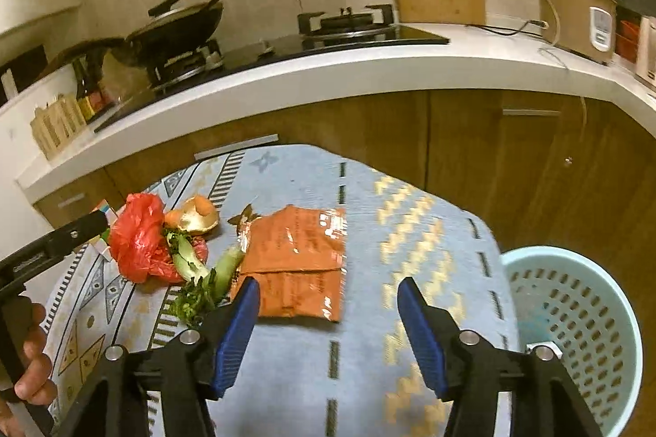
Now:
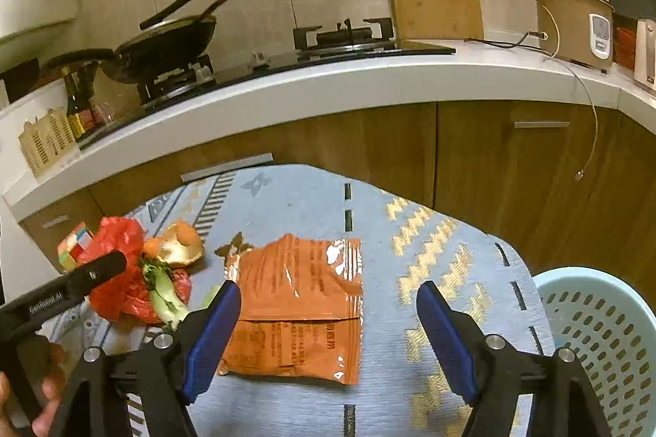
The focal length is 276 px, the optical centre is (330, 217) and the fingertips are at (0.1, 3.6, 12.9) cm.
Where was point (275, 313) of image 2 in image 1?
[279, 265]
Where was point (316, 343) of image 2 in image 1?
[309, 288]
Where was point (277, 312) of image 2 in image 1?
[280, 265]
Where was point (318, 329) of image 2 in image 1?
[311, 277]
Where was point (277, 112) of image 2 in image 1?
[281, 99]
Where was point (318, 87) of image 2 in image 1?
[320, 76]
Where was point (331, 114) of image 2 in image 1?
[332, 100]
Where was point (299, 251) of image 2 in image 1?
[299, 218]
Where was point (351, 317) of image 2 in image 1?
[337, 268]
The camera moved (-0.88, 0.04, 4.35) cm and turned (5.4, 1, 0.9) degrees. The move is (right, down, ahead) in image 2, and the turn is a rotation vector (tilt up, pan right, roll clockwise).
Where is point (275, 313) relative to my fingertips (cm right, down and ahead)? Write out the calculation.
In image 1: (279, 265)
Lens distortion: too large to triangulate
Depth by eye: about 13.7 cm
Right of the camera: about -2.9 cm
Down from the camera: about 5.0 cm
From the fingertips = (right, down, depth) - fingertips = (-2.9, 5.0, 13.7) - (0.1, 3.6, 12.9) = (-3.0, 1.4, 0.8) cm
If I closed now, would that point be between the fingertips? maybe
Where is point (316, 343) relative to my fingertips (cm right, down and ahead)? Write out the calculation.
In image 1: (309, 288)
Lens distortion: too large to triangulate
Depth by eye: about 12.7 cm
Right of the camera: about -0.7 cm
Down from the camera: about 6.3 cm
From the fingertips = (right, down, depth) - fingertips = (-0.7, 6.3, 12.7) - (0.1, 3.6, 12.9) = (-0.8, 2.7, -0.2) cm
If I closed now, would that point be between the fingertips? no
